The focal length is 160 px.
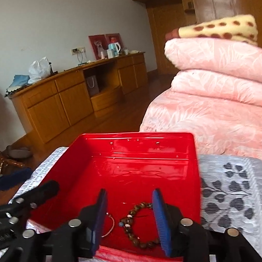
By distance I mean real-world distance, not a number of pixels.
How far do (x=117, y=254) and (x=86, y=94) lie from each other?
71.77 inches

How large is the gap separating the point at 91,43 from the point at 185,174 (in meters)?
2.563

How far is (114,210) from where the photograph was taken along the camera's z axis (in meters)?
0.237

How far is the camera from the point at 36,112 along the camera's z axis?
1.325 meters

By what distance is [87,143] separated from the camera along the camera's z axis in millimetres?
357

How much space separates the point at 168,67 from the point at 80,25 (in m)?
2.426

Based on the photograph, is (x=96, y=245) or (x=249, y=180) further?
(x=249, y=180)

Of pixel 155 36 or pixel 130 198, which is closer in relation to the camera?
pixel 130 198

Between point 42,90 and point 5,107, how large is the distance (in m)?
0.566

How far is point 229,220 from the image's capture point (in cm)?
17.7

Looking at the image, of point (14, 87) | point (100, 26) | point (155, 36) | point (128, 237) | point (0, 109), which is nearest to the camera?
point (128, 237)

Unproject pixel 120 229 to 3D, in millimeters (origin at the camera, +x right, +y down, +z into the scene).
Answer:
(-16, 145, 203)

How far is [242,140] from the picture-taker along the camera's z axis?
1.665 feet

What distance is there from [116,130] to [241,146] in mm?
1179

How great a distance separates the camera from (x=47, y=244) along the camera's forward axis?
0.054 meters

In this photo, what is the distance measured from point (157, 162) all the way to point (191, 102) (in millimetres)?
509

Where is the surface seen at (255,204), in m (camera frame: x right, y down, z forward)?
(0.209, 0.114, 0.182)

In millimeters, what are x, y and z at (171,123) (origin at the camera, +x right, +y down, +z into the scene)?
(177, -33, 678)

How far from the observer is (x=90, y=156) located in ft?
1.205

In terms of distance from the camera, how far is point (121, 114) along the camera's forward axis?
1.832 metres

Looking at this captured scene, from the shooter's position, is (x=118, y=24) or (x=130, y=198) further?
(x=118, y=24)

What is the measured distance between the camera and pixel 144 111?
180.3 cm

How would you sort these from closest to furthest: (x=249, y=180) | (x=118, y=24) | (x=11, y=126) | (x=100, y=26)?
1. (x=249, y=180)
2. (x=11, y=126)
3. (x=100, y=26)
4. (x=118, y=24)
